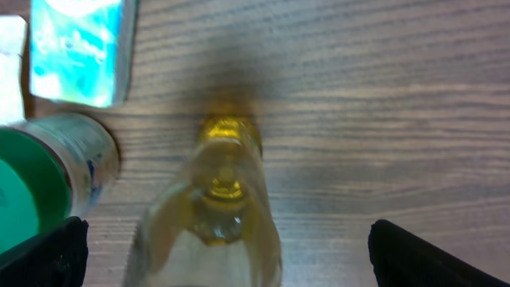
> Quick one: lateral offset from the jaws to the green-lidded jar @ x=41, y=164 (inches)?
Left: 4 in
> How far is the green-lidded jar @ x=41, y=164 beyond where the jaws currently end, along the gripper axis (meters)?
0.04 m
